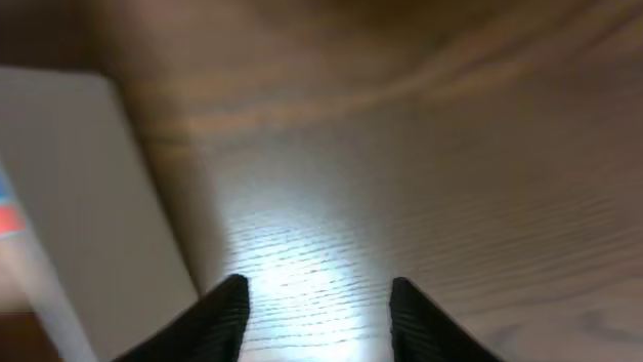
> Which sits further from the lens, pixel (248, 218) or pixel (227, 328)?
pixel (248, 218)
> Quick one: pixel (322, 244) nearer the lens than pixel (208, 50)?
no
> What's the depth to pixel (267, 155)?
approx. 221 mm
> how far away is pixel (424, 138) from the camera in this shot
approx. 219 mm
> What depth does the camera see pixel (127, 142) at?
approx. 209 mm
> how far between pixel (127, 142) and pixel (208, 50)
approx. 77 mm
